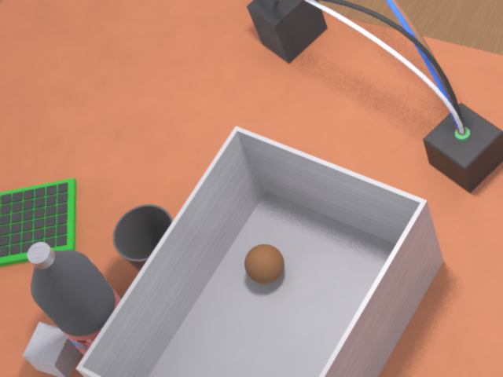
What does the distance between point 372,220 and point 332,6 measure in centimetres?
120.3

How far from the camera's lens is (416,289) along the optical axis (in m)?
1.706

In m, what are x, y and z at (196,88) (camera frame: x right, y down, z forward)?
(-0.088, -0.161, 2.027)

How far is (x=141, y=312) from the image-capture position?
1.707 metres

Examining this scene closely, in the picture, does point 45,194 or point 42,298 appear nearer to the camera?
point 42,298

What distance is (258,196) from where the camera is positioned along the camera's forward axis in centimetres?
187.8

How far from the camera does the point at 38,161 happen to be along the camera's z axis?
203.4 centimetres

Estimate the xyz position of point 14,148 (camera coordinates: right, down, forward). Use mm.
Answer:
(-386, -65, 2060)

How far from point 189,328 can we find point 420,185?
0.392m

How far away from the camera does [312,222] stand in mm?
1843

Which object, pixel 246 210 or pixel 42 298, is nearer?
pixel 42 298

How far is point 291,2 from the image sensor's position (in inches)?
76.07

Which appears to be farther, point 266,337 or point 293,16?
point 293,16

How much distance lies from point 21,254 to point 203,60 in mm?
429

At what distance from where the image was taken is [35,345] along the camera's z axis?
5.895 feet

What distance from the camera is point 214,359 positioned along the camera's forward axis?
177.2 centimetres

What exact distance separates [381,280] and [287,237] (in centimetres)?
28.4
